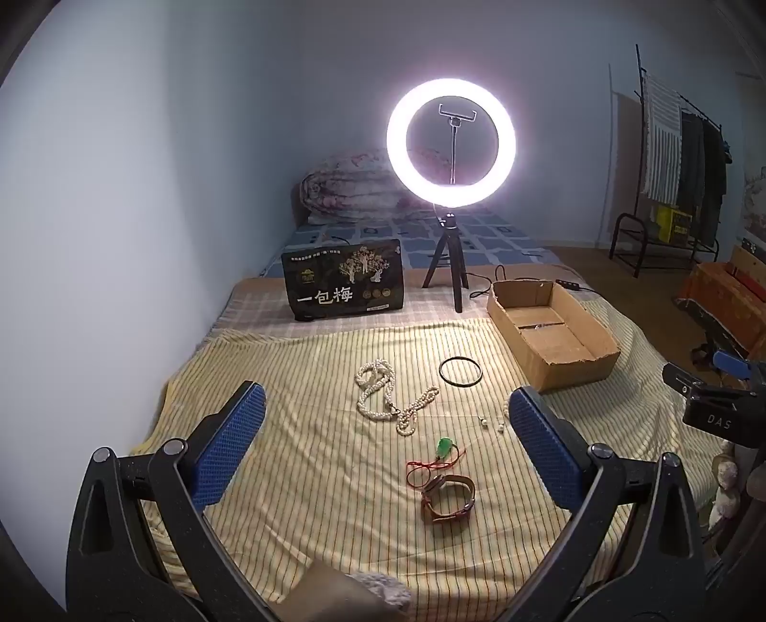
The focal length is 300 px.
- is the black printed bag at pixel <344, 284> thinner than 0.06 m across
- No.
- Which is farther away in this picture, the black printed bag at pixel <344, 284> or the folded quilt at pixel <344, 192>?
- The folded quilt.
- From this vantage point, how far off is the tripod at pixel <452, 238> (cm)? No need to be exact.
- 59 cm.
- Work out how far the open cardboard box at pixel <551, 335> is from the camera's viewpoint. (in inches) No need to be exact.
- 20 in.
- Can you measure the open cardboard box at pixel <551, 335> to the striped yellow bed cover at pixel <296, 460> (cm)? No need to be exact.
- 49 cm.
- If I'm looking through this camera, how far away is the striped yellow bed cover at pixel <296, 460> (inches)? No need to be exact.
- 13 in.
